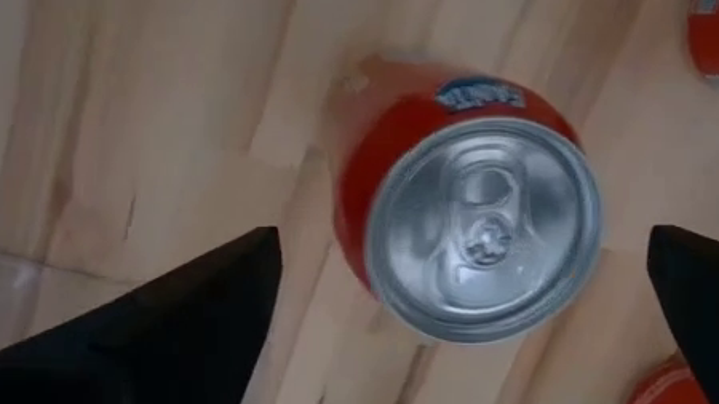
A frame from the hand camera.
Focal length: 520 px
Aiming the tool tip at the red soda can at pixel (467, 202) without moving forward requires 0.00 m to the right and 0.01 m up.
